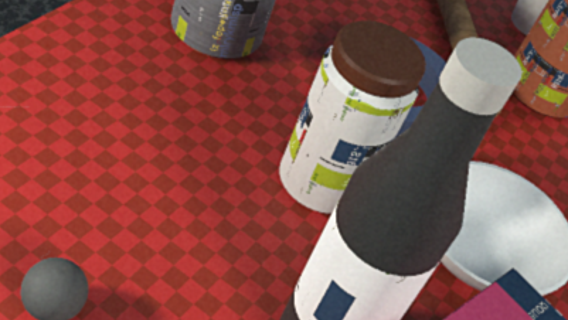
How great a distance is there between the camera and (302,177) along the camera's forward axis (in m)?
0.562

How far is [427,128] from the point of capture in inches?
14.56

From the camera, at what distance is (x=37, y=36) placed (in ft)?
2.047

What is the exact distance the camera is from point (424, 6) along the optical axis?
795 millimetres

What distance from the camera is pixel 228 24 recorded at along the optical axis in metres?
0.631

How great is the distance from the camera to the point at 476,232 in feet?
1.987

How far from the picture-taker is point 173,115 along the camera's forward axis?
607 mm

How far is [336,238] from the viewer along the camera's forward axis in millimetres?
424

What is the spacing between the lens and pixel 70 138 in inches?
22.31
